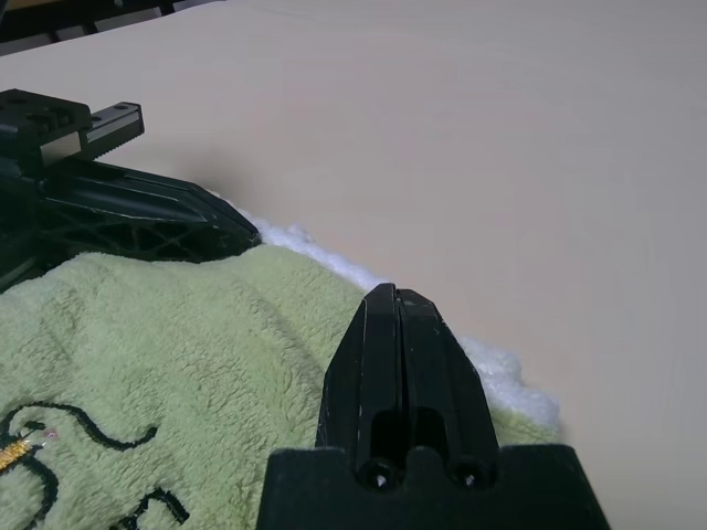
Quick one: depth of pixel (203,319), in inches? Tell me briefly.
Somewhere near 4.8 inches.
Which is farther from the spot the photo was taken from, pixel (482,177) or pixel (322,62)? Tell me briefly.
Pixel (322,62), by depth.
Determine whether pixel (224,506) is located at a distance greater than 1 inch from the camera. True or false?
True.
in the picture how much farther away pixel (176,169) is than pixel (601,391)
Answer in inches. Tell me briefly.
About 4.3 inches further away.
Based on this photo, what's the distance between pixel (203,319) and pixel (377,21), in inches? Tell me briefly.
The distance is about 16.3 inches.
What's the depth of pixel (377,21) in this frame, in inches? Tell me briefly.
Roughly 17.2 inches from the viewpoint.
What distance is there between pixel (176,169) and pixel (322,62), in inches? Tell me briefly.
roughly 7.1 inches
